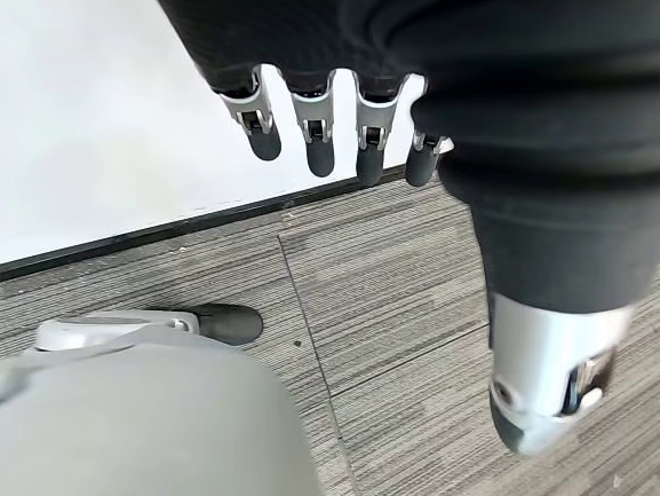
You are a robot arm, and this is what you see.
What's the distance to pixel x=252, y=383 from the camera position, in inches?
Its depth is about 6.0in.

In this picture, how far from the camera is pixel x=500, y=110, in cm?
5.2cm or so.

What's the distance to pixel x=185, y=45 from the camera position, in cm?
Roughly 8.9cm from the viewpoint.

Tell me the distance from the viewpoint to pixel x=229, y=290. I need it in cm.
Roughly 57.6cm.

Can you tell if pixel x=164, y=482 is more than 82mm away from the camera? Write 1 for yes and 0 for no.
1

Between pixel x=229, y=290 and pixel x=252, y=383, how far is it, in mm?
approx 443mm

